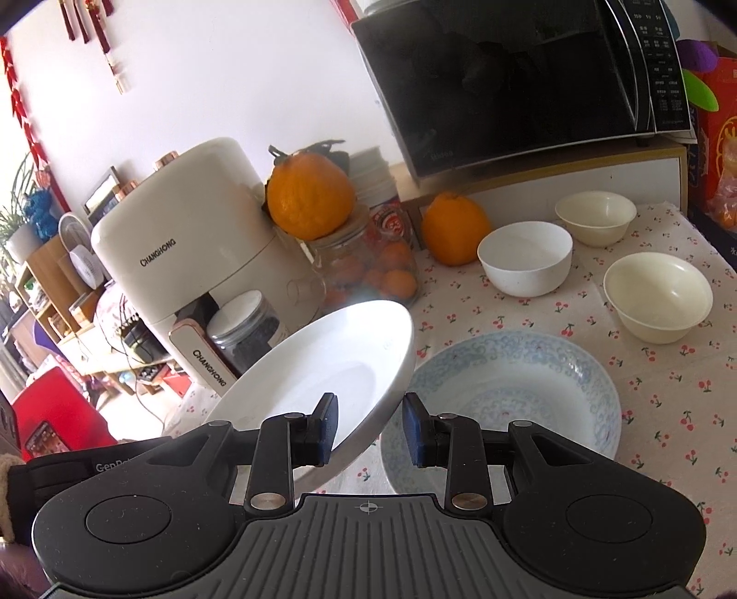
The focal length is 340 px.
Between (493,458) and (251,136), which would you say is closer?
(493,458)

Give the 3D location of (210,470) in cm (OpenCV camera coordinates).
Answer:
(-3.5, 3.3, 6.4)

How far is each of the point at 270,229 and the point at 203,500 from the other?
0.38 meters

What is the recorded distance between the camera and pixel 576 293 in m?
0.32

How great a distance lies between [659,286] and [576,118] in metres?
0.24

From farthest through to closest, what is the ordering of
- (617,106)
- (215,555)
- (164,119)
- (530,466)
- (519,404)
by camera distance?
(164,119) > (617,106) > (519,404) > (530,466) > (215,555)

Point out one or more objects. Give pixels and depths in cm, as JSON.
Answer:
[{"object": "patterned bowl", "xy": [529, 382], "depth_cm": 26.0}]

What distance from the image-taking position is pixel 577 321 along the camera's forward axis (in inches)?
11.68

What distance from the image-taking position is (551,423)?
0.22 m

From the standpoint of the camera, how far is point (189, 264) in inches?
13.19

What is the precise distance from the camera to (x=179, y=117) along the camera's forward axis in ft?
2.33

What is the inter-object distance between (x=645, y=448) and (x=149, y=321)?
521mm

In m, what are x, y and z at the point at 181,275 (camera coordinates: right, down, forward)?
(-0.208, -0.047, 0.337)

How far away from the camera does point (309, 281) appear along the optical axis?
38.5 cm

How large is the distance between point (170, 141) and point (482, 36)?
0.85 metres

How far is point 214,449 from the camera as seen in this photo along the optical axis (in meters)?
0.07

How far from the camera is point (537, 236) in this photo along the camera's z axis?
0.37 meters

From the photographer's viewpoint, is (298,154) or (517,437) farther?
(298,154)
